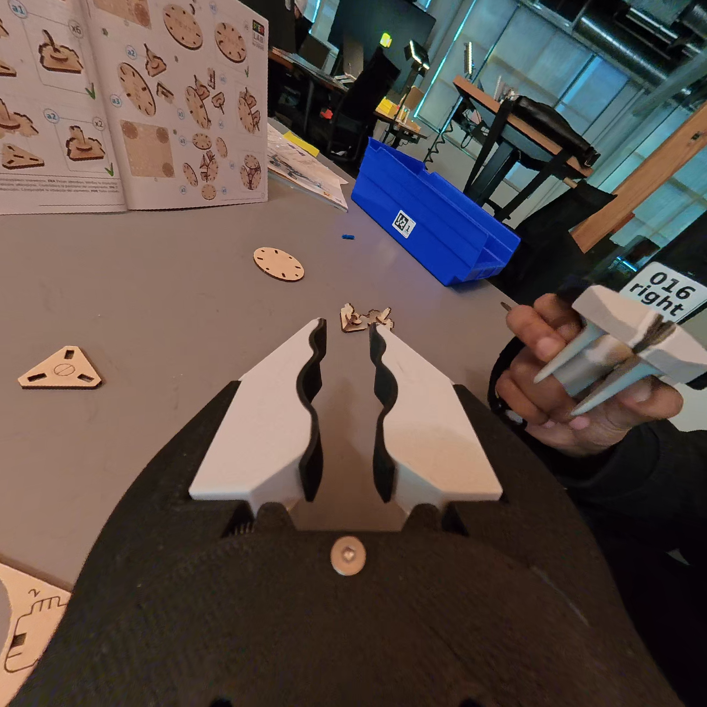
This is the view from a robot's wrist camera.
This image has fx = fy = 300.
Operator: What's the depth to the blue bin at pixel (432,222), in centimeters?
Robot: 48.6 centimeters
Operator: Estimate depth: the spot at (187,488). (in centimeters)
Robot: 6.4 centimeters
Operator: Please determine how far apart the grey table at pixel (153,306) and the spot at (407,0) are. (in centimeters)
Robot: 666.2 centimeters
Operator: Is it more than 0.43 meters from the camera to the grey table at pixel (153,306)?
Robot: No
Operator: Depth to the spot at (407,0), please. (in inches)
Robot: 171.2 inches
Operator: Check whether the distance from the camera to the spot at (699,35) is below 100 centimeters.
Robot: No
